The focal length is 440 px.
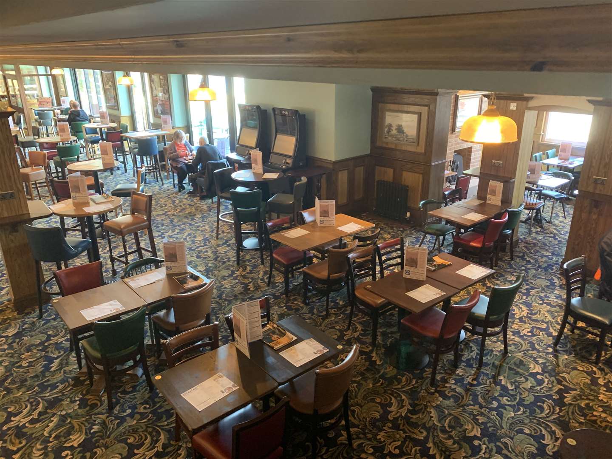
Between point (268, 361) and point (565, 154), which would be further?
point (565, 154)

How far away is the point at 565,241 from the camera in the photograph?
7113 millimetres

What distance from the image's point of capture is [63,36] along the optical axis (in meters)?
1.53

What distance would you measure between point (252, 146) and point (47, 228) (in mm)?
4371

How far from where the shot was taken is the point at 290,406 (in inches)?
124

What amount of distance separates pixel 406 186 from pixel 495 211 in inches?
69.1

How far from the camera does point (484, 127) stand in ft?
12.4

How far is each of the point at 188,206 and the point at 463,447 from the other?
6.70 meters

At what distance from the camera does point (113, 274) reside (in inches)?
235

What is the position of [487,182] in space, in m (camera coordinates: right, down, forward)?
(2.71, -0.71, 6.62)

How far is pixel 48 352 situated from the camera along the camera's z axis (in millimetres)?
4410

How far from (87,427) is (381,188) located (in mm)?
5928

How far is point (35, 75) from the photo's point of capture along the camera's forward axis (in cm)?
1269

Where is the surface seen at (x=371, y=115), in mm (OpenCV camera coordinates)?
(1158, -2012, 7844)

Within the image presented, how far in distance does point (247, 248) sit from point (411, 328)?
3003 mm

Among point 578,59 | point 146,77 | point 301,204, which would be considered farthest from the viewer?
point 146,77

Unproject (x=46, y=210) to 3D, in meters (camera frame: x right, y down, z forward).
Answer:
(-3.08, -0.23, 5.28)

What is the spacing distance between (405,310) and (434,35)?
3788mm

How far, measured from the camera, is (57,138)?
1045 centimetres

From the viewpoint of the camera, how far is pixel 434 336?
12.7 feet

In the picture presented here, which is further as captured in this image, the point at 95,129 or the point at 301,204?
the point at 95,129

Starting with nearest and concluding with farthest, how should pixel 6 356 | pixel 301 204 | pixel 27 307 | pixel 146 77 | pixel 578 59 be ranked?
pixel 578 59, pixel 6 356, pixel 27 307, pixel 301 204, pixel 146 77

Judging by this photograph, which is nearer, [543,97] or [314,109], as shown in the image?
[543,97]
